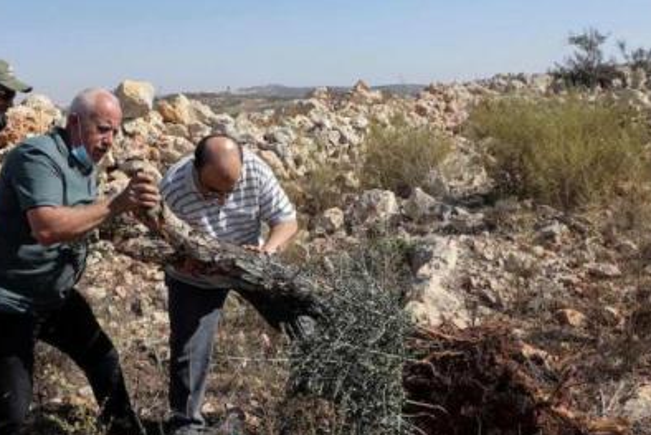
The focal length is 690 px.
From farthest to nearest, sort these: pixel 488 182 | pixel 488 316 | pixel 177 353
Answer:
pixel 488 182 → pixel 488 316 → pixel 177 353

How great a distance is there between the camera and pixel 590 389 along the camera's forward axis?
3358 millimetres

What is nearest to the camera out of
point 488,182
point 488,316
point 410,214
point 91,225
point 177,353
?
point 91,225

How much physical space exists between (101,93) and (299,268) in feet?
3.38

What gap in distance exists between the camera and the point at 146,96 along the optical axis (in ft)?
27.1

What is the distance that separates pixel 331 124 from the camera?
31.8 feet

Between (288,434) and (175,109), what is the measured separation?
6.64 meters

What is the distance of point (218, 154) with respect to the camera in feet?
9.21

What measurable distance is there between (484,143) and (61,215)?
602cm

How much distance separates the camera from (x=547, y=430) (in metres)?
2.36

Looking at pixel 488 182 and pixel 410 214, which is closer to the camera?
pixel 410 214

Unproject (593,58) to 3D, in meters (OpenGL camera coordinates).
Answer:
(6.59, 3.90, -17.93)

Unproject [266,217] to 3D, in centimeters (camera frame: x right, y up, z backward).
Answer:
(-27, 0, -310)

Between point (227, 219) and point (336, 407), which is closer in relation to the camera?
point (336, 407)

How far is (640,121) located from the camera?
749 centimetres

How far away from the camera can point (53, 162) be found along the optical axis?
243 cm

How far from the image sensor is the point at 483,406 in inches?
95.7

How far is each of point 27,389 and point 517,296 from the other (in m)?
2.95

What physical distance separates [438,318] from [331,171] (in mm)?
3331

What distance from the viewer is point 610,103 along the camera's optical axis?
8333mm

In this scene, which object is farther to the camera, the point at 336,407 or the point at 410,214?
the point at 410,214

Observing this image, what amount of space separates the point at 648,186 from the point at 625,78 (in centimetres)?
1119

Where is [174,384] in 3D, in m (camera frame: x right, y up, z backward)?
(-0.66, -0.73, -2.97)
